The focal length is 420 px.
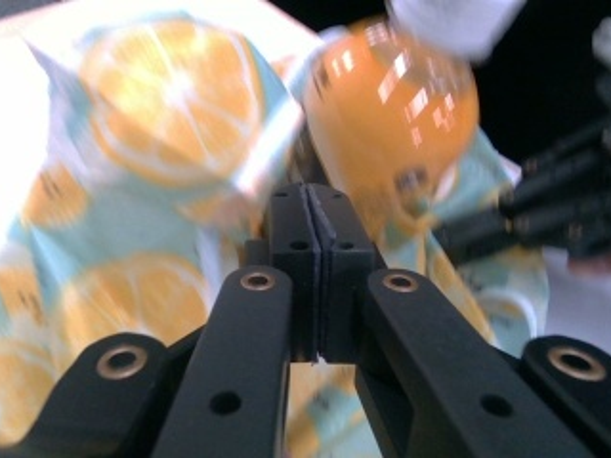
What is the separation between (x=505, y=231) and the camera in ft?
0.761

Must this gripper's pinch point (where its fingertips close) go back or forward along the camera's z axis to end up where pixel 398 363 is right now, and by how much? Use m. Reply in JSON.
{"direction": "back", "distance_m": 0.044}

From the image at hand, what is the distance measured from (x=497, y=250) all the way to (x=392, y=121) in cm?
13.9

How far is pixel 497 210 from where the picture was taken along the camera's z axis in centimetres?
24.3

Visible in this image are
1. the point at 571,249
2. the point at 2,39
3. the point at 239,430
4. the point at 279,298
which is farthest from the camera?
the point at 2,39

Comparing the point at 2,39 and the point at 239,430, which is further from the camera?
the point at 2,39

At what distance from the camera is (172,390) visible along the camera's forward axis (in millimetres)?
62

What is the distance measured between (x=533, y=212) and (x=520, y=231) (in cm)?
1.6

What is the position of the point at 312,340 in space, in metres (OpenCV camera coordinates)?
(0.001, 0.024, 0.089)

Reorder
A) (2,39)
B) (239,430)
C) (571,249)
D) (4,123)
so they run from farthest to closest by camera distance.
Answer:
1. (2,39)
2. (4,123)
3. (571,249)
4. (239,430)

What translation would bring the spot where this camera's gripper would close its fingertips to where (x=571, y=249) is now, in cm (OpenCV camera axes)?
(13.2, 1.4, 10.2)

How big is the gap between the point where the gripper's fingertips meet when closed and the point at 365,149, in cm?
4.2

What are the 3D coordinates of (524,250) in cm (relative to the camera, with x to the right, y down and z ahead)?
(12.0, 1.2, 23.6)

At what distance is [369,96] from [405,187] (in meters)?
0.033

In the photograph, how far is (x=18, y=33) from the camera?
0.309 meters

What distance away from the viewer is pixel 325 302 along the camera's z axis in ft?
0.285

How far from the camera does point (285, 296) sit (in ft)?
0.238

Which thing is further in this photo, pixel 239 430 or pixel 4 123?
pixel 4 123

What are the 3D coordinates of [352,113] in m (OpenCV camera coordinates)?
(0.014, -0.036, 0.132)

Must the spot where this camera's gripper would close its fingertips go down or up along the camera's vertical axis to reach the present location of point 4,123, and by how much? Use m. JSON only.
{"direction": "up", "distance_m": 0.060}

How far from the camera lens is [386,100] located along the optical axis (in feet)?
0.431

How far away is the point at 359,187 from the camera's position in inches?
5.64

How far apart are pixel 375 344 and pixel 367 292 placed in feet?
0.034

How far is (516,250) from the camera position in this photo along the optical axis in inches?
9.44

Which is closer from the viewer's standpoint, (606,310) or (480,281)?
(480,281)

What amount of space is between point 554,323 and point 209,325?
0.968 ft

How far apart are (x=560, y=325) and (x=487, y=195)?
0.106 meters
